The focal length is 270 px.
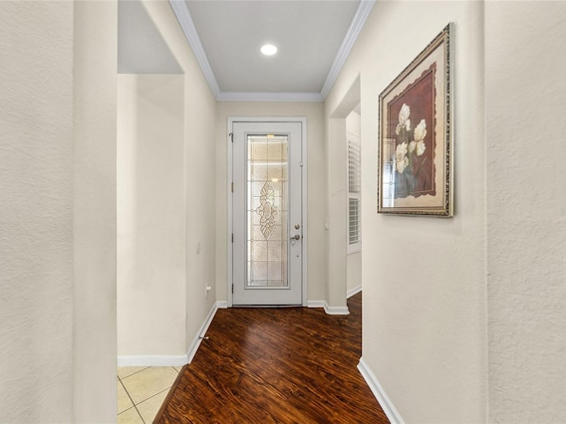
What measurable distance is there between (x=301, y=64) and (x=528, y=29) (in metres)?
2.21

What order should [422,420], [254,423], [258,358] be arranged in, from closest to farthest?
[422,420], [254,423], [258,358]

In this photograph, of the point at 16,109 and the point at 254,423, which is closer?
the point at 16,109

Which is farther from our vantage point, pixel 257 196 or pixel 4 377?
pixel 257 196

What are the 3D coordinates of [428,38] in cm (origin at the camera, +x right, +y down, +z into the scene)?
(63, -75, 117)

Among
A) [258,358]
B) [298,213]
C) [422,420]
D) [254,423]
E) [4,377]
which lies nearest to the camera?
[4,377]

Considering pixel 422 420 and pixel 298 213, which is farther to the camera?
pixel 298 213

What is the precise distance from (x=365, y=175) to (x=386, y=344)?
1086mm

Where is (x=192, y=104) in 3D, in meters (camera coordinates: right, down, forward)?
(-0.75, -0.90, 2.21)

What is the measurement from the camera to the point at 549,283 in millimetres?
609

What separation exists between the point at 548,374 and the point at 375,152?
1359mm

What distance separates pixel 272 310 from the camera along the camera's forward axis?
3.19 m

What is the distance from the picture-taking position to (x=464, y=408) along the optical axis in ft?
3.23

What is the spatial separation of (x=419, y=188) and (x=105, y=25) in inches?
56.6

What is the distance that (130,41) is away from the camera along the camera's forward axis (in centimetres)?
161

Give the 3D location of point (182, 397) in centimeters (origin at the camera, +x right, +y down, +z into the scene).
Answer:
(-63, 116, 166)

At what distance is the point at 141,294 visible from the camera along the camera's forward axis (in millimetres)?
2019

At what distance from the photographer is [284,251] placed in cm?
334

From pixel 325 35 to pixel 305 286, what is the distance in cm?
260

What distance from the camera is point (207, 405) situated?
5.25 feet

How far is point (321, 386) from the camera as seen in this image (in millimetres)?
1786

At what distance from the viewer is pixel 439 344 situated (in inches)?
44.0

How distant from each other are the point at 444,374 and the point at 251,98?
3117mm
